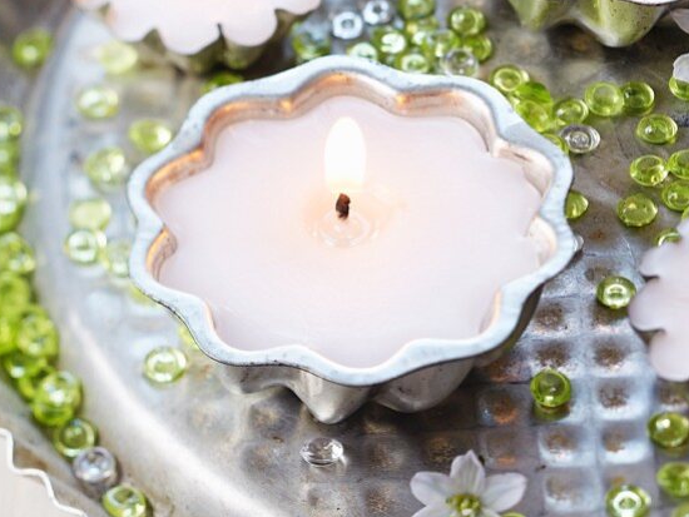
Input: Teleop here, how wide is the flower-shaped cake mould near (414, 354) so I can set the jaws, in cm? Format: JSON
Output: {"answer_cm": 7.9}
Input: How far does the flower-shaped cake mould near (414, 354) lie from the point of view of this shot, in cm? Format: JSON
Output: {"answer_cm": 47.1}
